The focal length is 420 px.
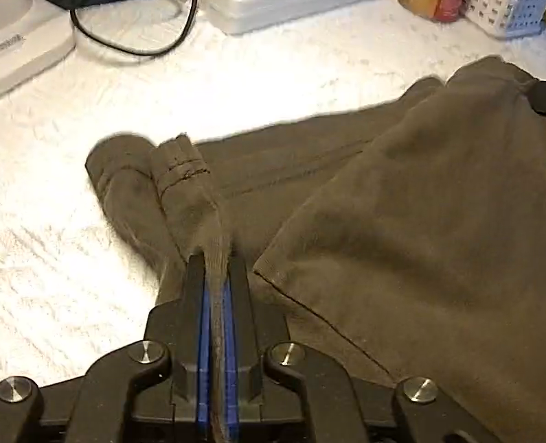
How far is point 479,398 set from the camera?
0.116 m

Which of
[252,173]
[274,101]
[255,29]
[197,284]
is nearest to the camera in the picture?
[197,284]

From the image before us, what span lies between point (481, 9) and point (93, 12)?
0.303 m

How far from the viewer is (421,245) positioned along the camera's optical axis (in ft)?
0.481

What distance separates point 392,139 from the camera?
0.169 meters

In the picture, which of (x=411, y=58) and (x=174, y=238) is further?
(x=411, y=58)

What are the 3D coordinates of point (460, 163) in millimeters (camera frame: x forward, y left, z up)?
(172, -83, 23)

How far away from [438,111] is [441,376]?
0.117 metres

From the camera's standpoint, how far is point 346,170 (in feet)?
0.529

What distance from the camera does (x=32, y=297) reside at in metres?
0.128

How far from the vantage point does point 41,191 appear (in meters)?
0.152

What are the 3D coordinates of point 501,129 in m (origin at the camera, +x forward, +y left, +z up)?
(0.188, -0.116, 0.042)

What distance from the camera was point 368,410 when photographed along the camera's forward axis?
72 millimetres

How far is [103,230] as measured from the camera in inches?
5.83

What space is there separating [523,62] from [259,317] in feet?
1.038

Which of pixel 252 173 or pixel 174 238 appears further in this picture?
pixel 252 173

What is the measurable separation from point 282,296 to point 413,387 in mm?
62

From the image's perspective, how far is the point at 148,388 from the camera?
2.91 inches

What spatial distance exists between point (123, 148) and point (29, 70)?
0.293ft

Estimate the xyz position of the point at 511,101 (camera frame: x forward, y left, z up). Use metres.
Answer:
(0.199, -0.133, 0.060)

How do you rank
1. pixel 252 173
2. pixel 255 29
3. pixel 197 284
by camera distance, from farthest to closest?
pixel 255 29 → pixel 252 173 → pixel 197 284

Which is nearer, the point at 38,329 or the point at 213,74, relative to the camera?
the point at 38,329
